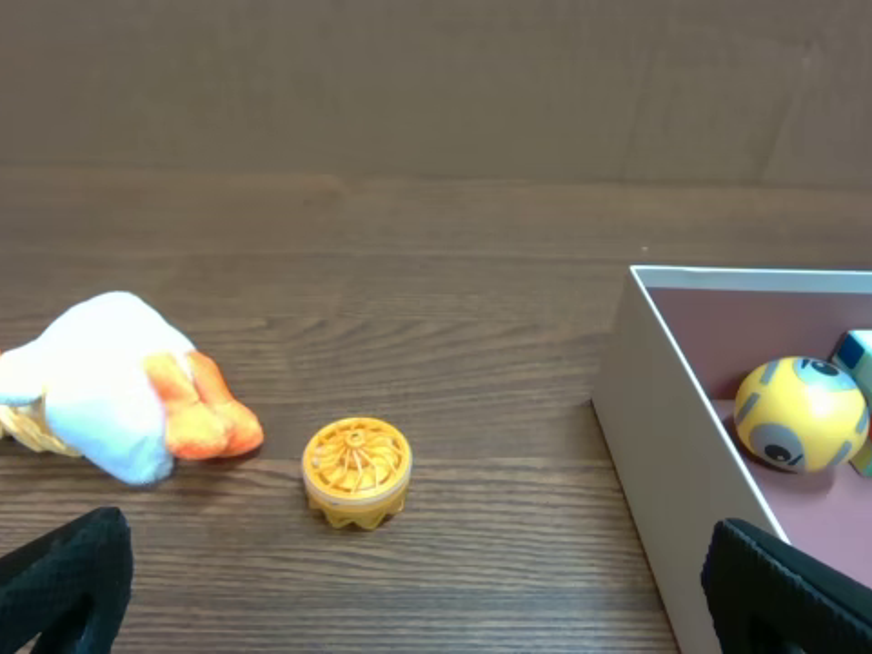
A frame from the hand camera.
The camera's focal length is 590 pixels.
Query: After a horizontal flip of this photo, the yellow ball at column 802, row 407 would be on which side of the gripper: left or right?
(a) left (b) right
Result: a
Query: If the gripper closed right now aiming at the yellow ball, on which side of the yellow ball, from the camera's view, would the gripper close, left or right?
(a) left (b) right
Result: a
